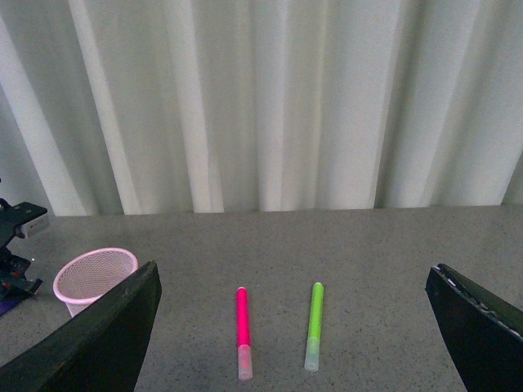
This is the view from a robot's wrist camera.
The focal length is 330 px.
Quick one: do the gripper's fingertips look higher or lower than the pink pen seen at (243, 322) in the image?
Higher
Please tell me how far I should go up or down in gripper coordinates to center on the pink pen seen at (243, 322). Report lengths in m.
0.280 metres down
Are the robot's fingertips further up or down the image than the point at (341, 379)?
Up
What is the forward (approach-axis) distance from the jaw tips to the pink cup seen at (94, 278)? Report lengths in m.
Approximately 0.229 metres
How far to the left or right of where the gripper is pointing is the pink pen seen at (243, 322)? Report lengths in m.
0.033 metres to the left
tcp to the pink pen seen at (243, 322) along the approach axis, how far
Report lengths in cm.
Approximately 20.9 centimetres
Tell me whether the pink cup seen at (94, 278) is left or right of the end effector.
Left
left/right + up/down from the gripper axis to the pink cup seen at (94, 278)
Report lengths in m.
0.222 metres to the left, 0.223 metres down
